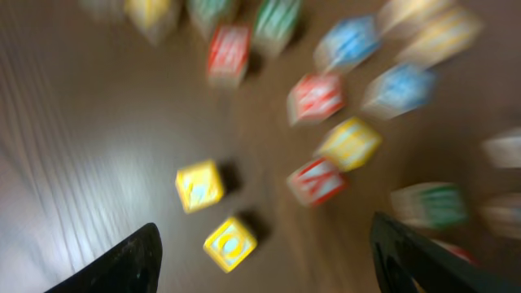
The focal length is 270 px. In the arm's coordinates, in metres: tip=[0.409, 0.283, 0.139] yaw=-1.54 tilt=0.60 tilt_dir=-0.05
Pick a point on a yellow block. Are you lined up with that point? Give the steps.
Yellow block: pixel (230, 243)
Spot straight below the gripper: (248, 211)
Gap right in the picture ≈ -0.015 m
Gap up in the picture ≈ -0.023 m
Picture right, in the arm's axes = (cos(yaw), sin(yaw)) = (cos(-1.54), sin(-1.54)) = (0.031, -1.000)
Picture up, in the arm's axes = (-sin(yaw), cos(yaw)) = (1.000, 0.031)
Move = gap right * picture right + gap up * picture up = -0.015 * (0.031, -1.000) + (-0.023) * (1.000, 0.031) = (-0.023, 0.014) m
Target = tip + move = (0.409, 0.283) + (-0.023, 0.014) = (0.386, 0.297) m
Length of the move = sqrt((-0.023)^2 + 0.014^2) = 0.027 m
Lined up (within 0.02 m)? 0.027 >= 0.02, so no
